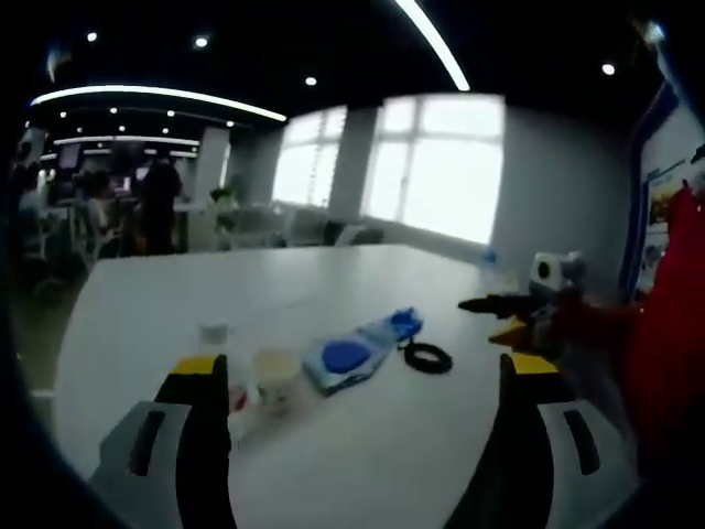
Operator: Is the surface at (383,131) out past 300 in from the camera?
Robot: No.
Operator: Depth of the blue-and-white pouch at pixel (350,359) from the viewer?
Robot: 42.6 cm.
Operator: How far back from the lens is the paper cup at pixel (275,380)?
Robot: 25.2 cm.
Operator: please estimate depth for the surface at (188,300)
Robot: 50.1 cm.
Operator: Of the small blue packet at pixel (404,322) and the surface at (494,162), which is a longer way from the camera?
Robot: The surface at (494,162).
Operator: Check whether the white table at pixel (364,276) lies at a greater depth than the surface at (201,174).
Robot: No.
